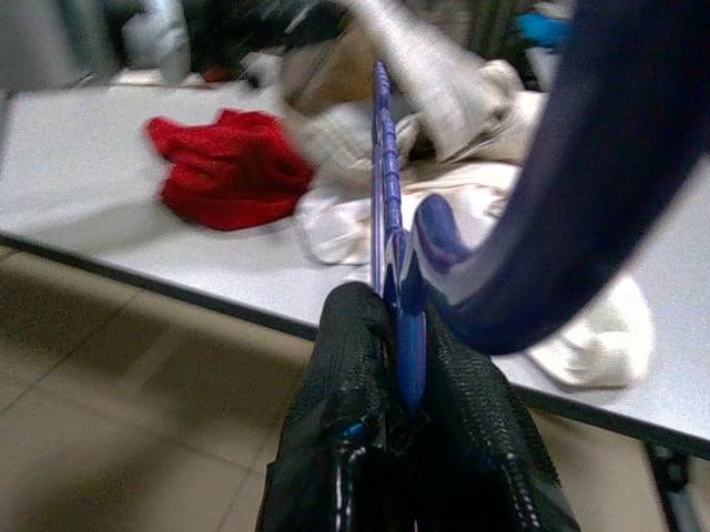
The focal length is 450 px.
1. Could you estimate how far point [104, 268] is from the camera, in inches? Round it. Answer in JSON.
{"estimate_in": 14}
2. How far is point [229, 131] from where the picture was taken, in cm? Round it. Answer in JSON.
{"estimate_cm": 43}
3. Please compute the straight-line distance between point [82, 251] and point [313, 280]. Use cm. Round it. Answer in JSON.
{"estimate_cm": 19}
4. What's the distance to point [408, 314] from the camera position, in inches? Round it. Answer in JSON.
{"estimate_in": 3}
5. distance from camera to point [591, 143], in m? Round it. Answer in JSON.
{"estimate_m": 0.05}
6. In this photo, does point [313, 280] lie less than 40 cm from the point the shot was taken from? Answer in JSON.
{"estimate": true}
